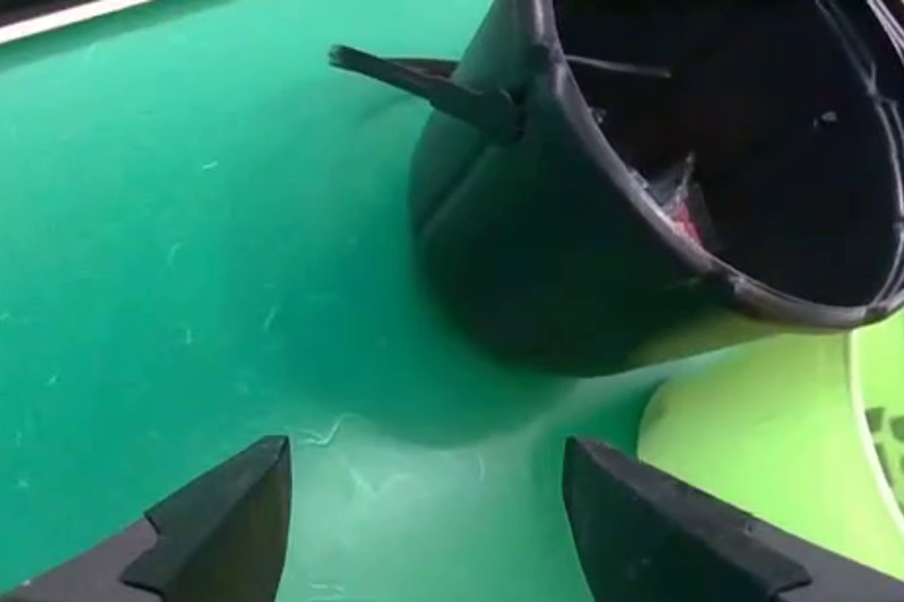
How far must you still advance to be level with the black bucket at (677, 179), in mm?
207 mm
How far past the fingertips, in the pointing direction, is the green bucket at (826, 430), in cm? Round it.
10 cm
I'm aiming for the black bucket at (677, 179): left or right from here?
right
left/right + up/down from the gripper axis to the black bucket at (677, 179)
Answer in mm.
127 mm to the right; 34 mm up
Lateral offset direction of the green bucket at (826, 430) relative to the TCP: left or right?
right
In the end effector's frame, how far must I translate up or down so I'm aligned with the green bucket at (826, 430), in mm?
40 mm down
